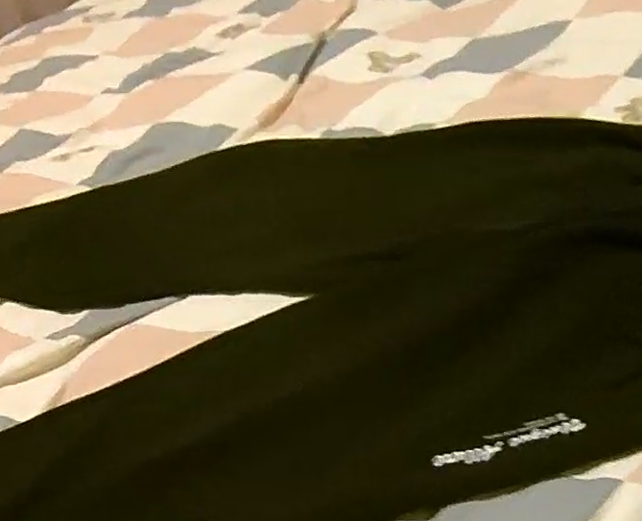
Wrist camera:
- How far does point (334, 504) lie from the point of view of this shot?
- Roughly 45.8 cm.
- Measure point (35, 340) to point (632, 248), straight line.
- Roughly 58.4 cm.
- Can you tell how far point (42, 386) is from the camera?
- Roughly 62.9 cm.
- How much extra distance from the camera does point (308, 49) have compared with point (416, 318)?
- Roughly 44.5 cm.
